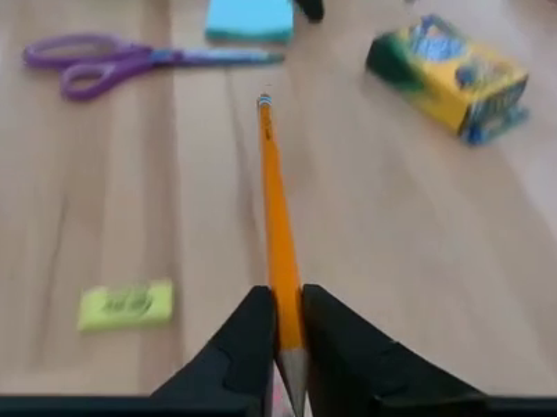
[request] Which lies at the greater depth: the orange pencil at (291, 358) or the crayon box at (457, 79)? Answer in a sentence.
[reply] The crayon box is the farther one.
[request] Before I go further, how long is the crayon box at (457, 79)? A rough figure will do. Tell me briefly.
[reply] Estimated 0.12m.
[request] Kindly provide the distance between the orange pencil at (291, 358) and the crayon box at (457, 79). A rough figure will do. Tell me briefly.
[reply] Somewhere around 0.31m.
